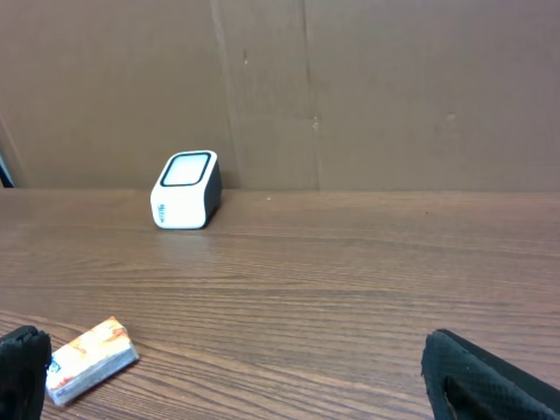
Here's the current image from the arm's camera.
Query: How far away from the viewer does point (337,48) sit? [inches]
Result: 21.7 in or so.
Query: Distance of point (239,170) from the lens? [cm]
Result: Roughly 70.0 cm from the viewpoint.
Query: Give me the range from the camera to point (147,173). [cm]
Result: Somewhere near 78.2 cm.
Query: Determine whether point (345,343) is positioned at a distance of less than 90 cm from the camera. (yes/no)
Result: Yes
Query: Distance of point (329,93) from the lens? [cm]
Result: Point (329,93) sits about 58.5 cm away.
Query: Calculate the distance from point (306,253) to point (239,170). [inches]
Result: It comes to 10.8 in.
